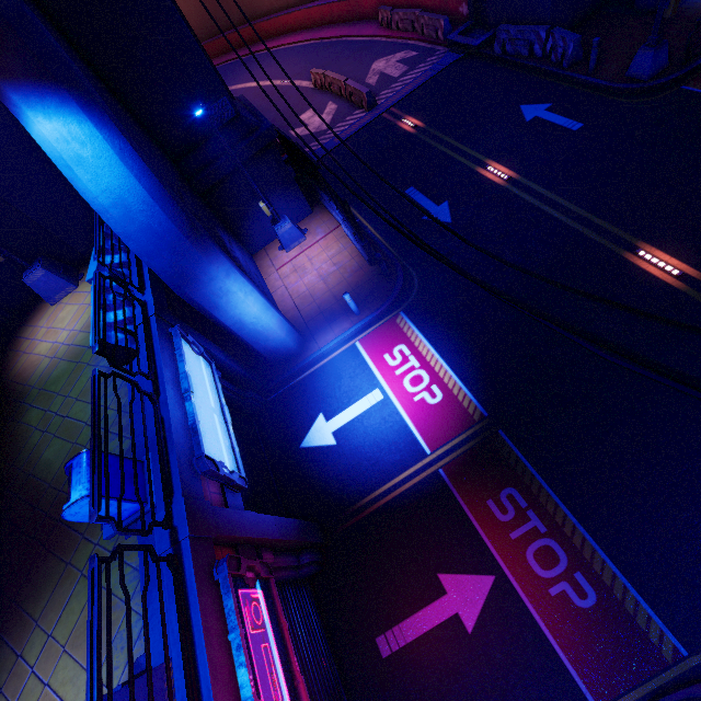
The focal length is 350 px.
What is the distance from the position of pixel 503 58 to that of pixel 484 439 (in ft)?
57.3

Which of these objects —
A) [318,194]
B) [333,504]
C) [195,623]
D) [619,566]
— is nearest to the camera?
[195,623]

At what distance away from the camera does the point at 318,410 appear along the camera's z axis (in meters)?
11.0

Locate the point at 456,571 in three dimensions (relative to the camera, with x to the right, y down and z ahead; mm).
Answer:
(2322, 4848, 7699)

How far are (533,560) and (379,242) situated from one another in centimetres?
1067

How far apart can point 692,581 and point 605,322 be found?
557 centimetres

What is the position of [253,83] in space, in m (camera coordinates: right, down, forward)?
(-7.51, -20.65, 27.14)

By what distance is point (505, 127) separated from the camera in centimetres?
1391

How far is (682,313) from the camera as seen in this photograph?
27.6 ft

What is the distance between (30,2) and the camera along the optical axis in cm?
854

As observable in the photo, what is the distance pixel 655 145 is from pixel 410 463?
12405 mm

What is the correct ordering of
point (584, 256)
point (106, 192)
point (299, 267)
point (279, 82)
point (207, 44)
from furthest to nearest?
point (207, 44)
point (279, 82)
point (299, 267)
point (584, 256)
point (106, 192)

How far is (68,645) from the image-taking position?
5363 millimetres

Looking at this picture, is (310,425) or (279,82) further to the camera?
(279,82)

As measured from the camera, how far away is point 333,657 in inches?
305

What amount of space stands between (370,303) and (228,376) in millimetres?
5178

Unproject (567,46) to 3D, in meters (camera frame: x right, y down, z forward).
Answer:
(8.39, -11.73, 13.53)

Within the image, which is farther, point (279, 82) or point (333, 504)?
point (279, 82)

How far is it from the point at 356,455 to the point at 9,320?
12.7 metres

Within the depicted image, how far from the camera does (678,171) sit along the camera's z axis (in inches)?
402

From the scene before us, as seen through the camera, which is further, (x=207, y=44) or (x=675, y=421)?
(x=207, y=44)

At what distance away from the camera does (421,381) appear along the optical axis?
33.2ft

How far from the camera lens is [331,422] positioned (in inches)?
417
